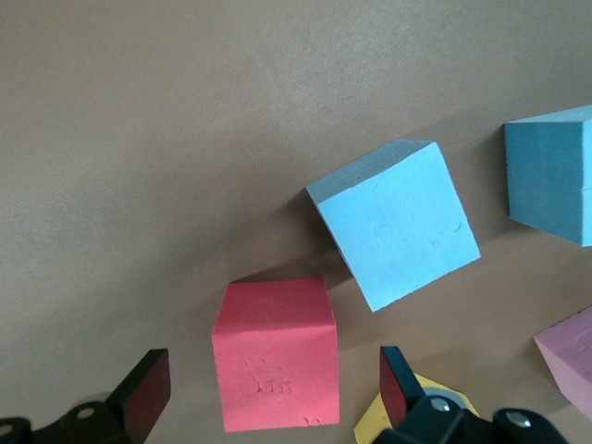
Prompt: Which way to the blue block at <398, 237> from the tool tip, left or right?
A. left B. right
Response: B. right

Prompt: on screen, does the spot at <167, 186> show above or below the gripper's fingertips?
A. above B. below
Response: A. above

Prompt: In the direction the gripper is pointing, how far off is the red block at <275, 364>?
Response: 13 mm

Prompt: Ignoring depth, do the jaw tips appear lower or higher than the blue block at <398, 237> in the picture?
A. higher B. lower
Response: B. lower

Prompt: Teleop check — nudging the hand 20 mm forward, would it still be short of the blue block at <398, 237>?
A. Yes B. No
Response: B. No

